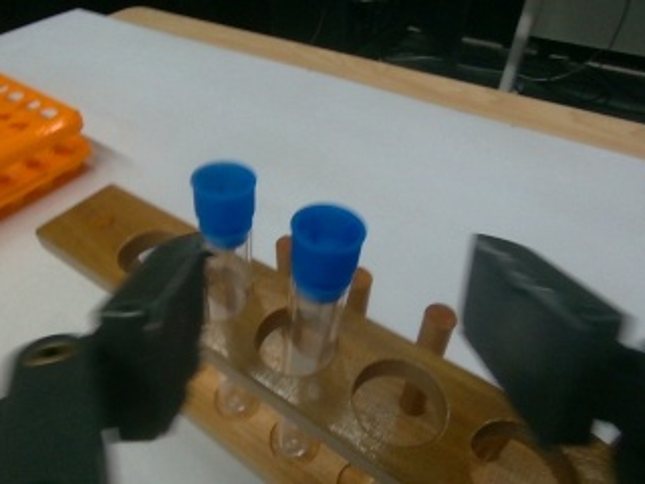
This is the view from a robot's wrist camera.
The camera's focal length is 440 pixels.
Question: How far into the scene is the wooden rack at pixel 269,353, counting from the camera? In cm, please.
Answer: About 12.0 cm from the camera.

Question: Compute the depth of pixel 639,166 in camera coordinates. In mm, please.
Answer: About 328 mm.

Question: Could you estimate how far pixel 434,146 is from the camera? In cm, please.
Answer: Its depth is about 34.5 cm.

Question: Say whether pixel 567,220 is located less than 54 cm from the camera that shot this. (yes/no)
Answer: yes

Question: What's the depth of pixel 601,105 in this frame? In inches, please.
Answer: Depth: 65.6 in.

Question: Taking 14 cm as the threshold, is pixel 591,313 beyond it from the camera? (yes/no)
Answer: no

